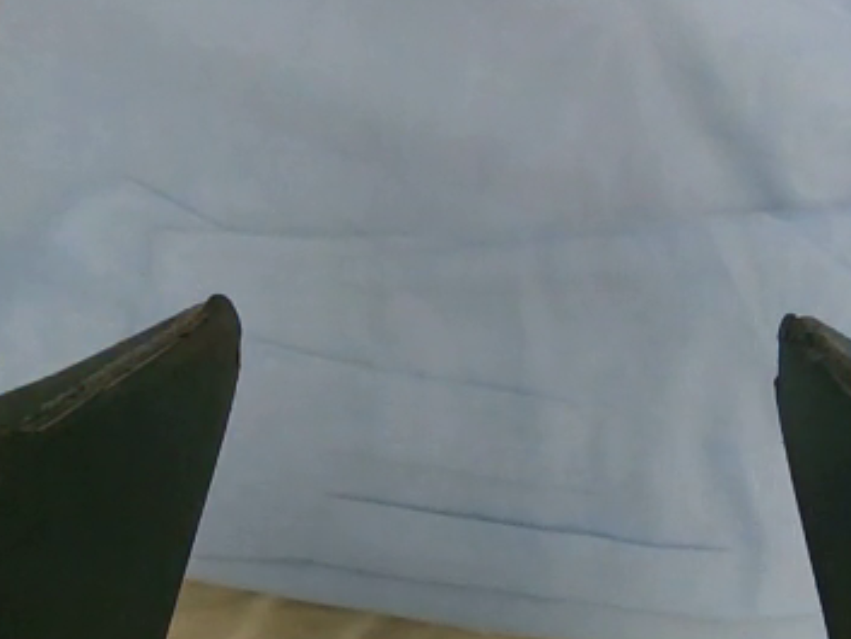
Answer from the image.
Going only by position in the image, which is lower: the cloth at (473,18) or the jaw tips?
In the image, the jaw tips appear lower than the cloth at (473,18).
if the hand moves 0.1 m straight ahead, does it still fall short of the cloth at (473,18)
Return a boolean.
True
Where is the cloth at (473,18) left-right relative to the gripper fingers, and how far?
About 2.0 cm left, I think.
